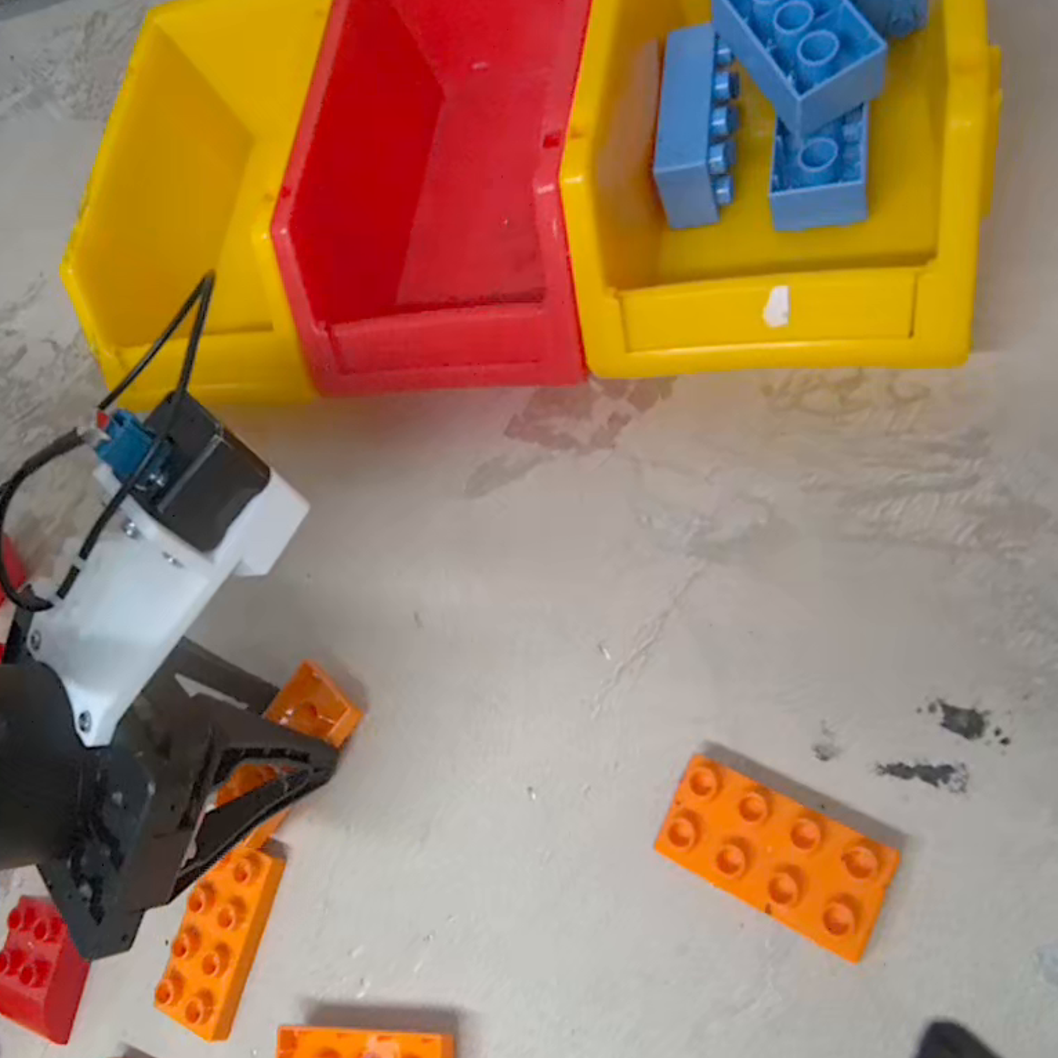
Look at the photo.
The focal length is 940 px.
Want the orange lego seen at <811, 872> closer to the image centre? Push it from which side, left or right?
Right

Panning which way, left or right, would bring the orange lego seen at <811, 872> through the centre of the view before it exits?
Right

